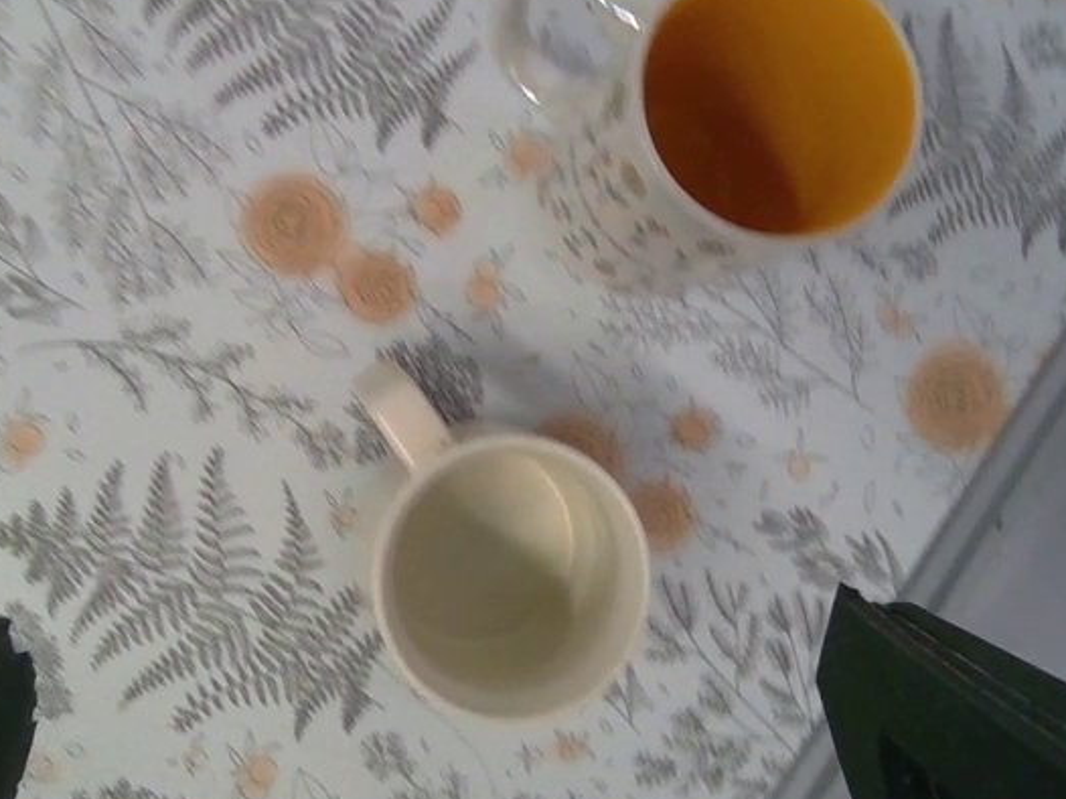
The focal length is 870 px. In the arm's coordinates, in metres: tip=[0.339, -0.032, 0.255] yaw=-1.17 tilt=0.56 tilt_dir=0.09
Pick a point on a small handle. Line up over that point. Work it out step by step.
Small handle: pixel (396, 404)
Spot straight below the gripper: (337, 495)
Offset right in the image ≈ 0.015 m
Offset up in the image ≈ 0.034 m
Image right, in the arm's axes = (cos(yaw), sin(yaw)) = (cos(-1.17), sin(-1.17)) = (0.390, -0.921)
Image up, in the arm's axes = (-sin(yaw), cos(yaw)) = (0.921, 0.390)
Move = offset right × image right + offset up × image up = 0.015 × (0.390, -0.921) + 0.034 × (0.921, 0.390) = (0.037, -0.001) m
New position = tip + move = (0.339, -0.032) + (0.037, -0.001) = (0.376, -0.033) m
Length of the move = √(0.037² + (-0.001)²) = 0.037 m
Lined up to begin with (within 0.02 m)? 0.037 ≥ 0.02, so no
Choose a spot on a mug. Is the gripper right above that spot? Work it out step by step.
Mug: pixel (509, 564)
Spot straight below the gripper: (337, 495)
Offset right in the image ≈ 0.067 m
Offset up in the image ≈ -0.028 m
Image right, in the arm's axes = (cos(yaw), sin(yaw)) = (cos(-1.17), sin(-1.17)) = (0.390, -0.921)
Image up, in the arm's axes = (-sin(yaw), cos(yaw)) = (0.921, 0.390)
Move = offset right × image right + offset up × image up = 0.067 × (0.390, -0.921) + (-0.028) × (0.921, 0.390) = (0.000, -0.073) m
New position = tip + move = (0.339, -0.032) + (0.000, -0.073) = (0.339, -0.105) m
Length of the move = √(0.000² + (-0.073)²) = 0.073 m
Lined up (within 0.02 m)? 0.073 ≥ 0.02, so no
